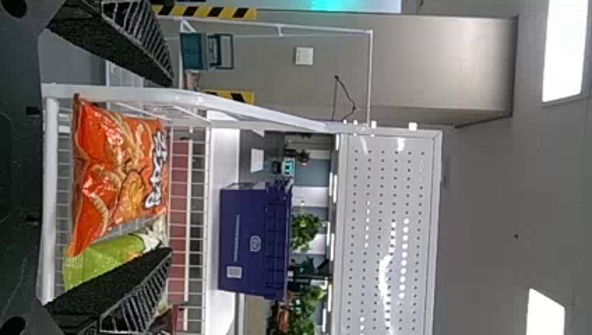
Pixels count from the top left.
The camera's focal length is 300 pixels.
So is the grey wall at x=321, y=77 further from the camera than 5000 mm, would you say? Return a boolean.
False

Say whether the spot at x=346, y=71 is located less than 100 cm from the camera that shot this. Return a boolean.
False

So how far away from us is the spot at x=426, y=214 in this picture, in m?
0.576 m.

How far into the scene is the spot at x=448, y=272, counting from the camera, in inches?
114.7 in.

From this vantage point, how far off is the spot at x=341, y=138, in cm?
56.9 cm.

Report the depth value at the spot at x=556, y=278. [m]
1.714 m.

